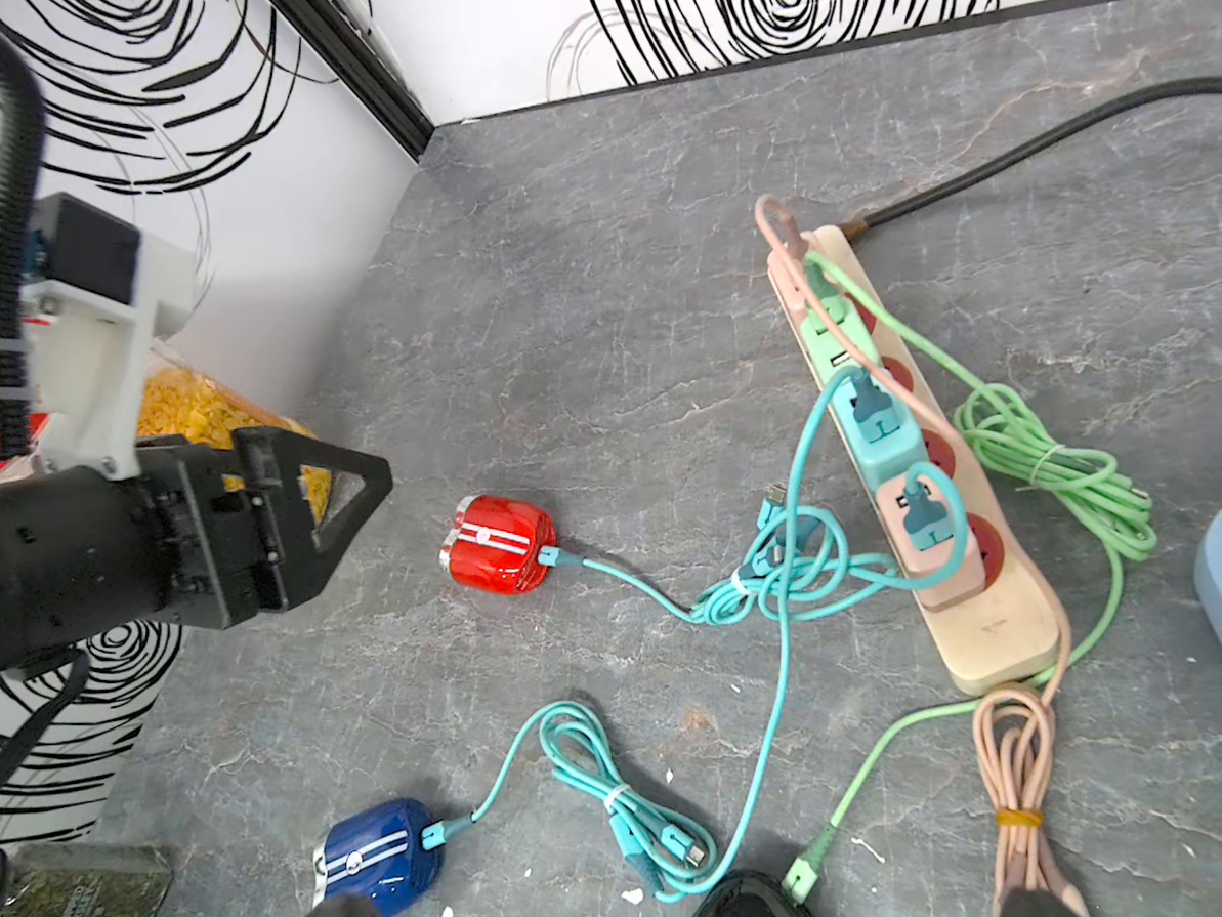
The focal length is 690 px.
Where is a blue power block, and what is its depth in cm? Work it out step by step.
Pixel: (373, 859)
Edges: (315, 891), (423, 844)
Apparent size = √((423 - 315)² + (891 - 844)²) = 118 px
Actual size ≈ 6.6 cm
Distance from the camera = focal length × actual size / apparent size = 690 × 6.6 / 118 = 38.6 cm
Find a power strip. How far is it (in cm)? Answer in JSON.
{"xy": [994, 632], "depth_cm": 27.8}
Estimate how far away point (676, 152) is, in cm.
52.0
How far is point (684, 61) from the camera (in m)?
0.58
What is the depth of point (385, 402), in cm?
57.2
